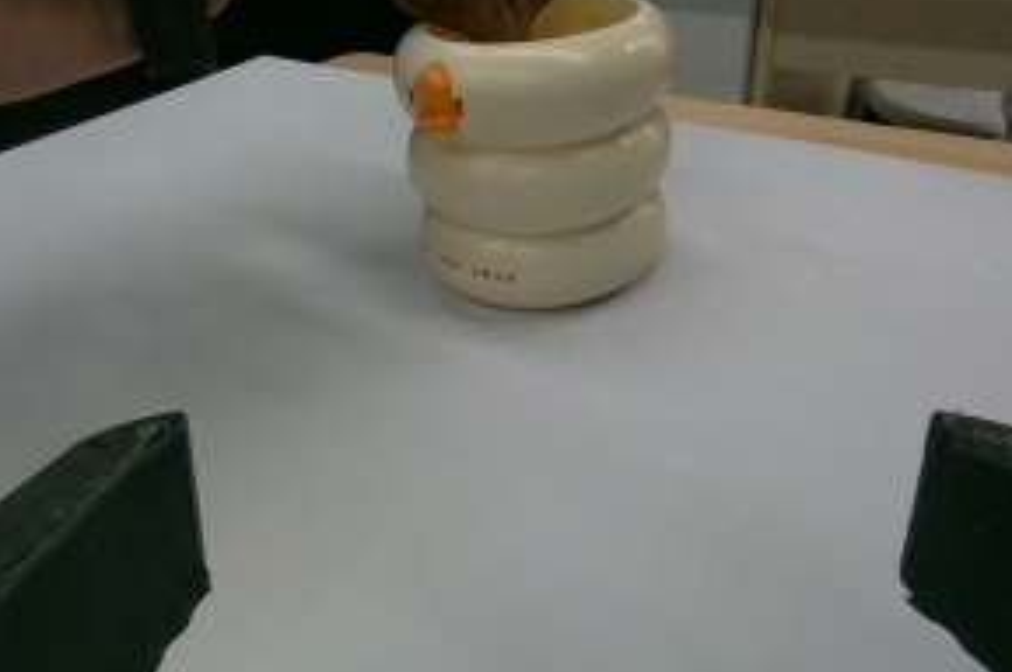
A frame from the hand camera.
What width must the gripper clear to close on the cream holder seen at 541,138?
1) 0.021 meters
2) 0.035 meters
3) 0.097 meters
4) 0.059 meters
3

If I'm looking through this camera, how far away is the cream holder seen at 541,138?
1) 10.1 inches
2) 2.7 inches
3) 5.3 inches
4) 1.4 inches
1

